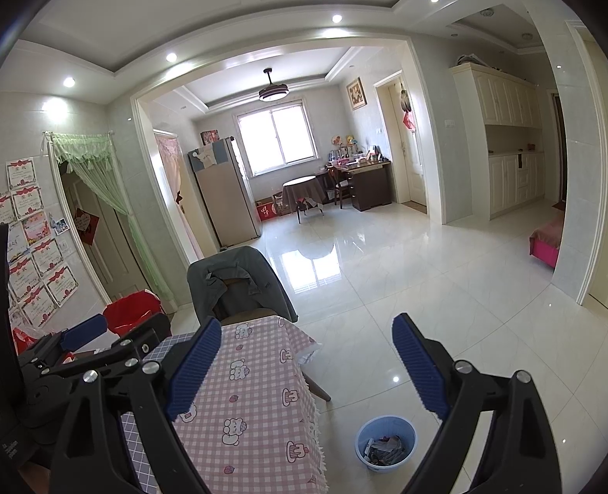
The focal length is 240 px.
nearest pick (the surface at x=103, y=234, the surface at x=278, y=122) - The surface at x=103, y=234.
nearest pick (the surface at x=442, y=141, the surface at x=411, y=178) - The surface at x=442, y=141.
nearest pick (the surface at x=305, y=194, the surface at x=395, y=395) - The surface at x=395, y=395.
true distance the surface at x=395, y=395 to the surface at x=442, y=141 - 272 centimeters.
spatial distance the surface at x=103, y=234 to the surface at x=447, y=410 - 280 centimeters.
